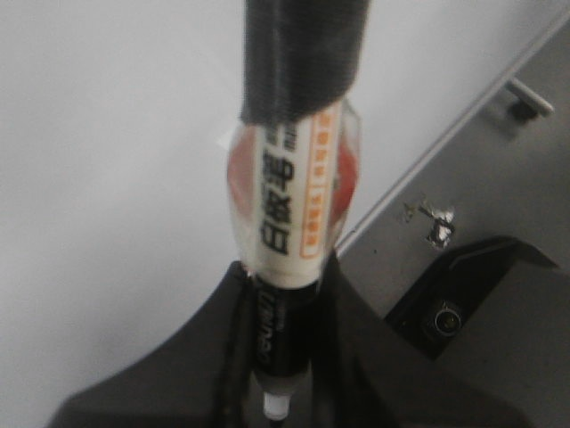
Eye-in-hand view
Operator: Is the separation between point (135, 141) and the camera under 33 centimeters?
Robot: yes
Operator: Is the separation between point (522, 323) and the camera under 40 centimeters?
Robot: no
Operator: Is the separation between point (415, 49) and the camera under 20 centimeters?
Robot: no
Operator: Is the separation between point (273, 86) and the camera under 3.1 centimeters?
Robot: no
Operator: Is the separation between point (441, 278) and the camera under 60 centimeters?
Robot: no
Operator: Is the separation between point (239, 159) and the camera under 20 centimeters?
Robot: yes
